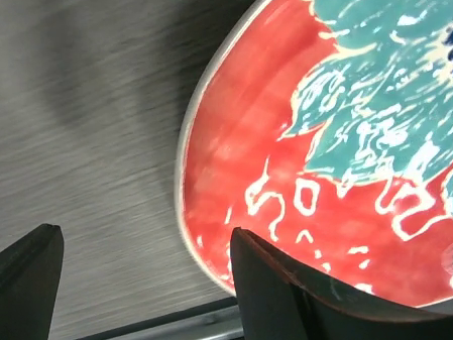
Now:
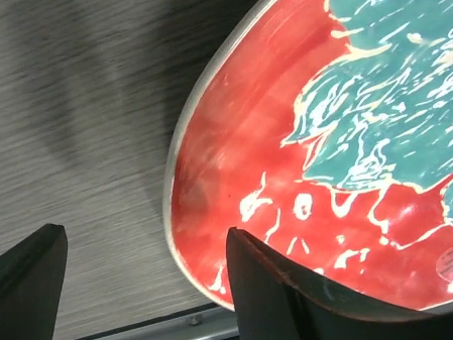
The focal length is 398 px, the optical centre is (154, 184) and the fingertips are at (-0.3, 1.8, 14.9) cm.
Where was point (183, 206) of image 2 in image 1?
[193, 197]
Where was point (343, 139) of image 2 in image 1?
[340, 132]
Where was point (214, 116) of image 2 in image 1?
[217, 110]
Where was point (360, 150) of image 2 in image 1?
[358, 143]
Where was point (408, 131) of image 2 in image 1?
[401, 125]
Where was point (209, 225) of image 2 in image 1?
[218, 216]
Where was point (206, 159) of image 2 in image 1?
[212, 151]
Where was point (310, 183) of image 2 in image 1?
[311, 175]
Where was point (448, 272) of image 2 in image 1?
out of view
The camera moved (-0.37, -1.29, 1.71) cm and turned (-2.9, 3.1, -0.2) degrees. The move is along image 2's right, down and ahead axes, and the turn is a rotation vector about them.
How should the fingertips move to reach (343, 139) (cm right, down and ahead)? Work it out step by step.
Match in image 1: (340, 132)
Lens distortion: small
Corrected for the turn = (340, 132) rotated by (2.9, -3.1, 0.2) degrees = (316, 113)
Parallax in x = 316 - 343 = -27 px
Pixels from centre = 316 - 154 = 162 px
Depth = (focal length * move right - pixels from centre * move ahead) / parallax = (398 * (-0.37) - 162 * 1.71) / (-27) = (-147.26 - 277.02) / (-27) = -424.28 / (-27) = 15.7 cm
Right of the camera = (x - centre x) * depth / focal length = (343 - 154) * 15.7 / 398 = 7.5 cm
Down from the camera = (y - centre y) * depth / focal length = (139 - 184) * 15.7 / 398 = -1.8 cm
Offset = (right, down, depth) - fingertips = (7.5, -1.8, 15.7) - (-0.3, 1.8, 14.9) = (7.8, -3.6, 0.8) cm
If I closed now, would that point be between the fingertips? no
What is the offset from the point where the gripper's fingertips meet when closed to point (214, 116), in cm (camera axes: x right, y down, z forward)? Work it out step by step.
Match in image 1: (217, 110)
Lens distortion: small
Corrected for the turn = (217, 110) rotated by (2.9, -3.1, 0.2) degrees = (196, 90)
Parallax in y = 90 - 116 = -26 px
Pixels from centre = 90 - 184 = -94 px
Depth = (focal length * move down - pixels from centre * move ahead) / parallax = (398 * (-1.29) - (-94) * 1.71) / (-26) = (-513.42 - (-160.74)) / (-26) = -352.68 / (-26) = 13.6 cm
Right of the camera = (x - centre x) * depth / focal length = (214 - 154) * 13.6 / 398 = 2.1 cm
Down from the camera = (y - centre y) * depth / focal length = (116 - 184) * 13.6 / 398 = -2.3 cm
Offset = (right, down, depth) - fingertips = (2.1, -2.3, 13.6) - (-0.3, 1.8, 14.9) = (2.4, -4.1, -1.3) cm
If I closed now, would that point be between the fingertips? no
